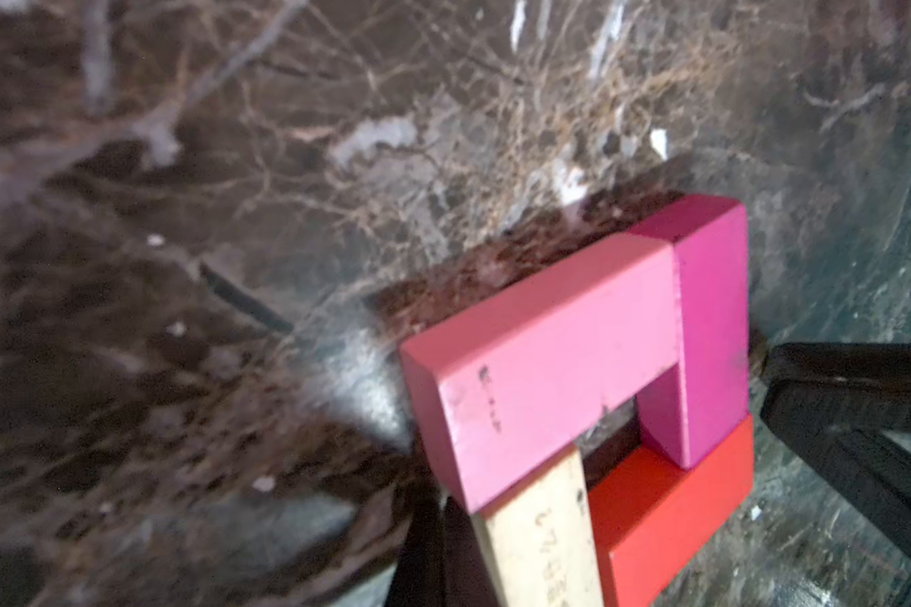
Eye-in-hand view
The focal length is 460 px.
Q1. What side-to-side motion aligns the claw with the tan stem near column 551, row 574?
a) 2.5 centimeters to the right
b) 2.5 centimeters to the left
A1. a

